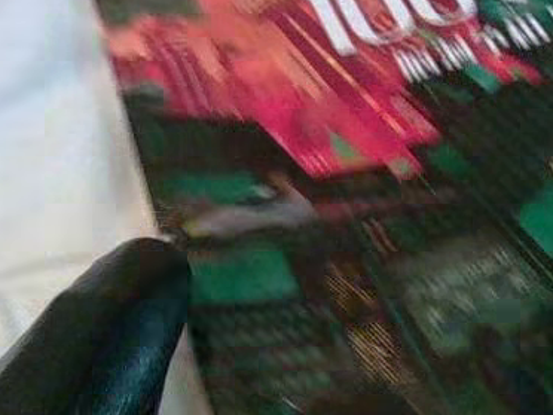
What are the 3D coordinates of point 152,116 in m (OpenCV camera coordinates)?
(-0.027, -0.020, 0.140)

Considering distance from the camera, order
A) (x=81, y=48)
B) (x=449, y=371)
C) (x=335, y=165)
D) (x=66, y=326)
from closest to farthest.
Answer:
(x=66, y=326)
(x=449, y=371)
(x=335, y=165)
(x=81, y=48)

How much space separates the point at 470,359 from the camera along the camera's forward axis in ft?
0.336

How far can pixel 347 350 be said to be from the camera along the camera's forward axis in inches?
4.15

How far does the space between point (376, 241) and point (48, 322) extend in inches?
2.48

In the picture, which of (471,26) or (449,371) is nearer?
(449,371)

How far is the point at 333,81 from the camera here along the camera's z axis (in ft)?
0.453

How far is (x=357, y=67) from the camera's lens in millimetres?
140

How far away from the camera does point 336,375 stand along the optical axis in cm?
10.3

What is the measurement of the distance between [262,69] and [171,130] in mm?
25

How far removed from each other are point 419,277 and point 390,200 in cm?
1.8

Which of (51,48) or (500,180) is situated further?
(51,48)

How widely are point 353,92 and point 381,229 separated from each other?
0.035 m

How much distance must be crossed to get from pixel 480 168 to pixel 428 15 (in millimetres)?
46

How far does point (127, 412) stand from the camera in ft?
0.238

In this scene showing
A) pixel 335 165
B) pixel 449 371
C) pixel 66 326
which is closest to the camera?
pixel 66 326

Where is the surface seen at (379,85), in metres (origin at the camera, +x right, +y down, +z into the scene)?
(0.023, -0.027, 0.137)

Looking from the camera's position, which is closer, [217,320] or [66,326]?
[66,326]

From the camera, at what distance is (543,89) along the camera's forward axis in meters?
0.132

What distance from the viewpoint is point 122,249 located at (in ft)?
0.322

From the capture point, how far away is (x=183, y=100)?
140 mm

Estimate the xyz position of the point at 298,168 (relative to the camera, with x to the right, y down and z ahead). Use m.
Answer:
(0.005, -0.008, 0.127)

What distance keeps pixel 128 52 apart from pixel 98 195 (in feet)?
0.116
